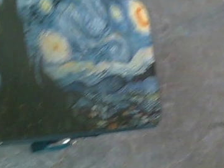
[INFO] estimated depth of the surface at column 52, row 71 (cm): 16.5
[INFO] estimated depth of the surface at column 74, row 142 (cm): 25.1
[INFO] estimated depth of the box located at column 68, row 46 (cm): 17.9
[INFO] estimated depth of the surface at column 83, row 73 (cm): 18.2
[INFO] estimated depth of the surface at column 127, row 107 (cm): 20.5
